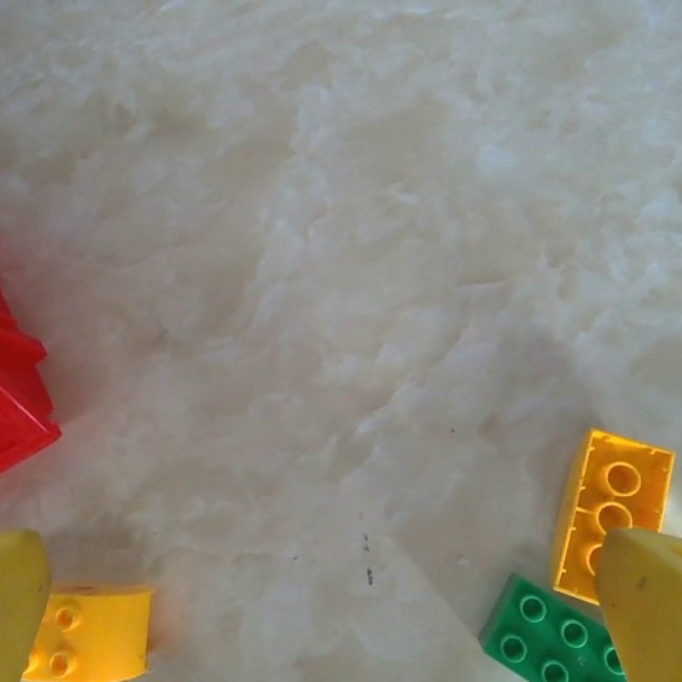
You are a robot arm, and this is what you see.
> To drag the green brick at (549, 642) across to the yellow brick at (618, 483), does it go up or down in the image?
Up
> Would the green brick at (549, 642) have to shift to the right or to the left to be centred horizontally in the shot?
Left
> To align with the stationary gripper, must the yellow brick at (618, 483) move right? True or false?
False
